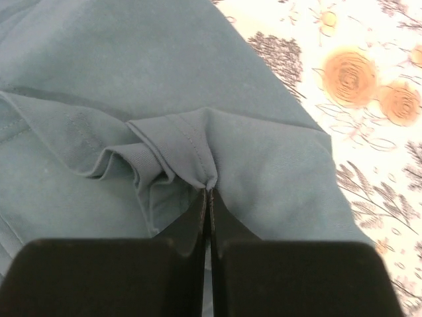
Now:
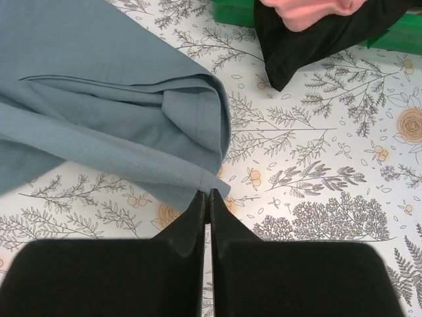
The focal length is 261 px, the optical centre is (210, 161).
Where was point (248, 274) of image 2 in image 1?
on the gripper
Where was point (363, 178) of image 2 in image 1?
out of view
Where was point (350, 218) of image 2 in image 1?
out of view
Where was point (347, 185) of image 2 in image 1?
out of view
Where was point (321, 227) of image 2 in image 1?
out of view
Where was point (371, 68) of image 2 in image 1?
out of view
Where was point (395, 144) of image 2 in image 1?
out of view
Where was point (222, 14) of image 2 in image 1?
out of view
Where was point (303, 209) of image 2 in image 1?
out of view
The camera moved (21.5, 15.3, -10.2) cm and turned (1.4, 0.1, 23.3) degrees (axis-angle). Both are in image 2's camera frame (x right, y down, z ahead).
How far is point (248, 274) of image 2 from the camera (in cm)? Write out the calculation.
Same point in image 1: it moves with the camera, so can't triangulate
Estimated depth ≈ 3.1 cm
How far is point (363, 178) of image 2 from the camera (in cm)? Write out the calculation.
Same point in image 1: out of view, so can't triangulate
Estimated depth ≈ 28.2 cm
